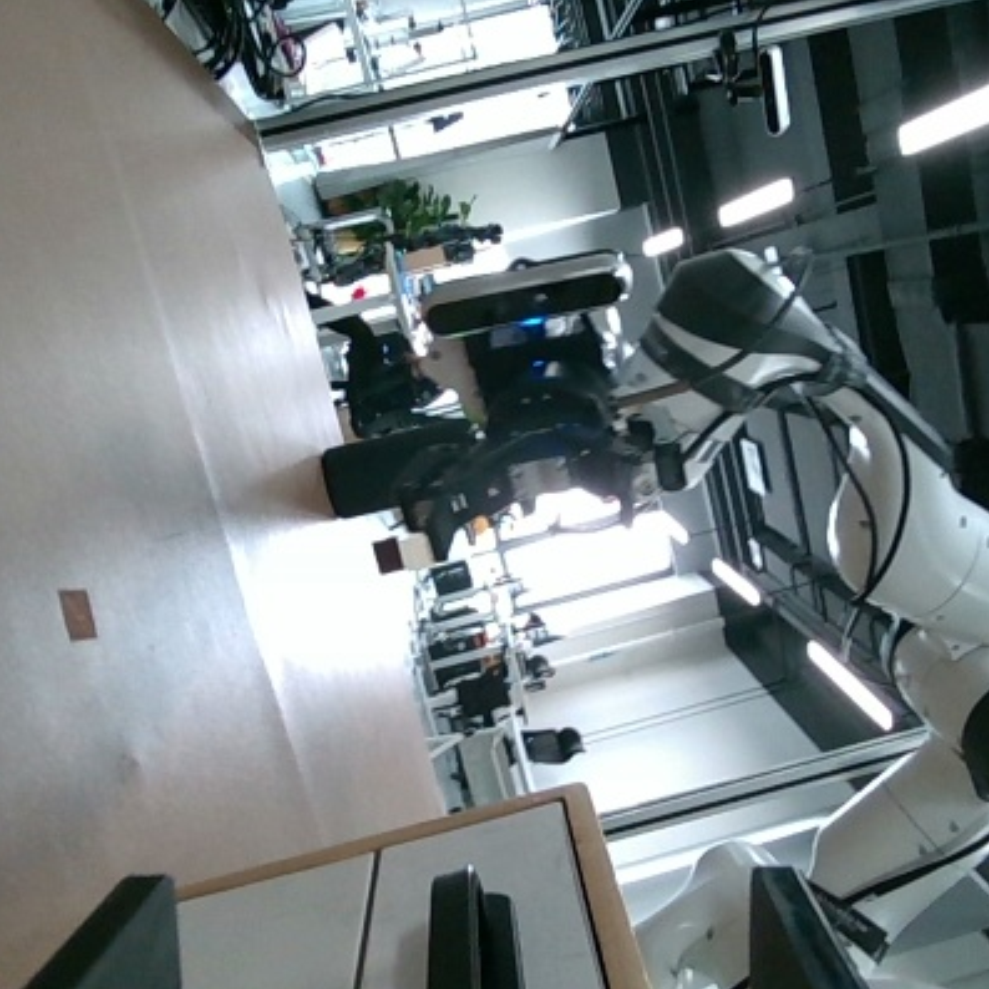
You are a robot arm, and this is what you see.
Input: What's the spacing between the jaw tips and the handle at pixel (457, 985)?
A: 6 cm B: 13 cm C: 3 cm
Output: B
